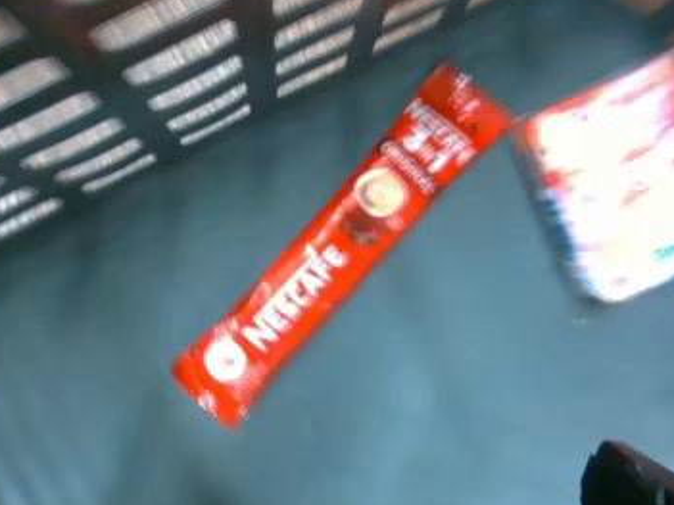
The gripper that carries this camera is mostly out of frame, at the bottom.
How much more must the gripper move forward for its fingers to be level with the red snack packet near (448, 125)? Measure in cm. 16.0 centimeters.
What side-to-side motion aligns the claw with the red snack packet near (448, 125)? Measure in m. 0.062 meters right.
